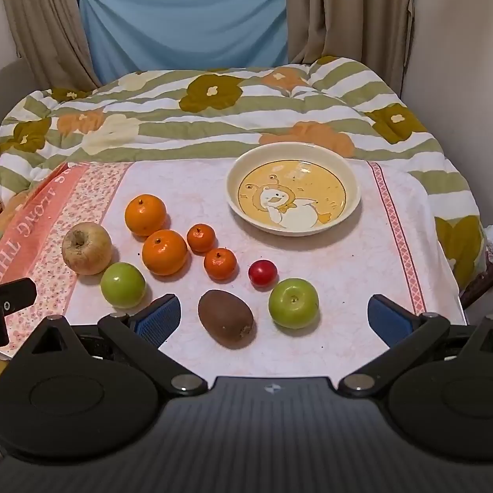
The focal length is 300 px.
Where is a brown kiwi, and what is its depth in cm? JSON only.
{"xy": [226, 318], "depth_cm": 28.4}
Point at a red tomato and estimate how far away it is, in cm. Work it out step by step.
Pixel: (262, 273)
Endpoints: (248, 275), (278, 275)
Size in the image = 278 − 248 = 30 px
Physical size ≈ 3.5 cm
Depth = focal length × physical size / size in the image = 300 × 3.5 / 30 = 35.0 cm
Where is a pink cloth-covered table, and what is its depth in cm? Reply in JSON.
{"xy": [346, 260], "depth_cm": 36.8}
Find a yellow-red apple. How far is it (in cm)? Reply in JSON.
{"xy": [86, 248], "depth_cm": 31.7}
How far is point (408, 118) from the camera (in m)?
0.90
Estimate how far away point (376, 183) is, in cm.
46.4
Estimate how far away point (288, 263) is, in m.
0.37
